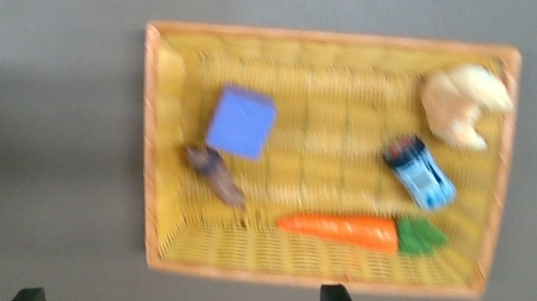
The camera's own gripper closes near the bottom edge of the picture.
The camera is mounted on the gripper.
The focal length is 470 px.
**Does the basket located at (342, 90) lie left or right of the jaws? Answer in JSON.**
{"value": "right"}

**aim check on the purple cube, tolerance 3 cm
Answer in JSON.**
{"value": false}

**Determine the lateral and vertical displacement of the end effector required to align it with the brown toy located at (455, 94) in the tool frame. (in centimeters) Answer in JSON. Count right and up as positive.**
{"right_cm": 26.6, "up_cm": 5.2}

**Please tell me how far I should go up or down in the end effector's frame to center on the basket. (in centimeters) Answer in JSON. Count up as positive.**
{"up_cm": 5.3}

